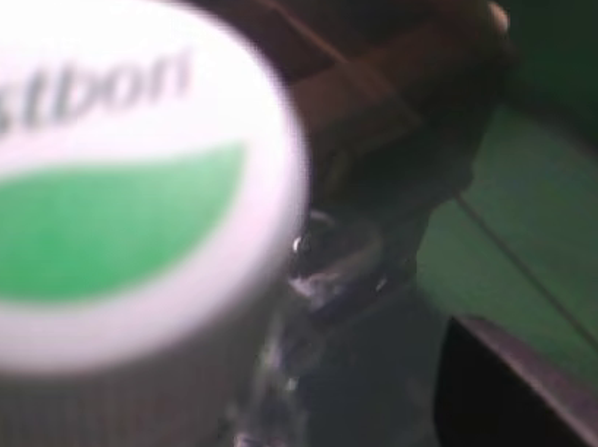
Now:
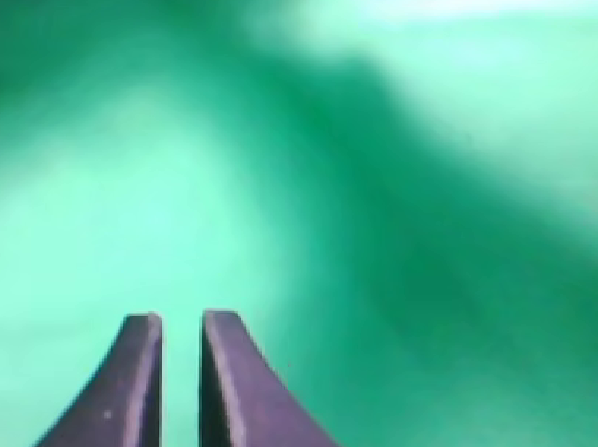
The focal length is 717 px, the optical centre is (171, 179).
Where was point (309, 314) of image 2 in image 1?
out of view
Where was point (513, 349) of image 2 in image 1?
out of view
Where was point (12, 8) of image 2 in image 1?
out of view
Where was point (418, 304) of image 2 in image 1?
out of view
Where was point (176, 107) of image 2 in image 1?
out of view
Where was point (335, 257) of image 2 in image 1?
out of view
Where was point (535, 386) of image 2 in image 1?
out of view
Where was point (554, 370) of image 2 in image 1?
out of view
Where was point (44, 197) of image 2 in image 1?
out of view
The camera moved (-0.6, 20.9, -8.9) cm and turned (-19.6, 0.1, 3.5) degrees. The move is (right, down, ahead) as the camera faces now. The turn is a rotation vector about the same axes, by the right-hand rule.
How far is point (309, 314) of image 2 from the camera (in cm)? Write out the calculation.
In image 1: out of view, so can't triangulate
Depth ≈ 39.4 cm
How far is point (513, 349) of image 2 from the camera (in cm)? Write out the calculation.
In image 1: out of view, so can't triangulate
Depth ≈ 37.9 cm
